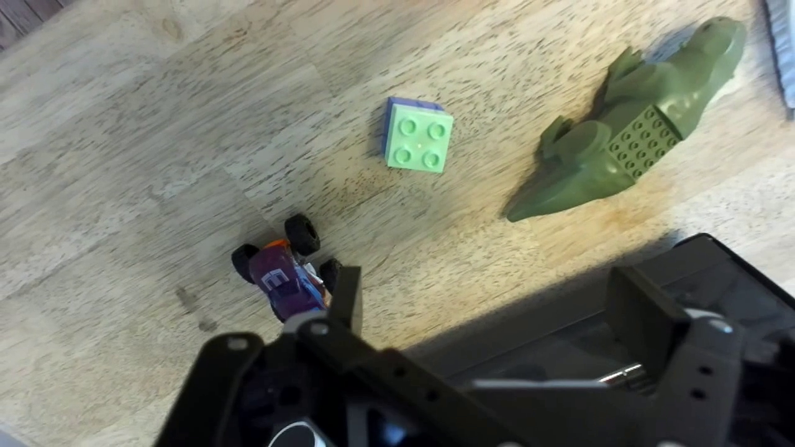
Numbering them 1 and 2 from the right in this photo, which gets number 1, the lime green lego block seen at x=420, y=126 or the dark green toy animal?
the dark green toy animal
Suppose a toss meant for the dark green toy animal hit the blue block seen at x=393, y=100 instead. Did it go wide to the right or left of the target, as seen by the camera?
left
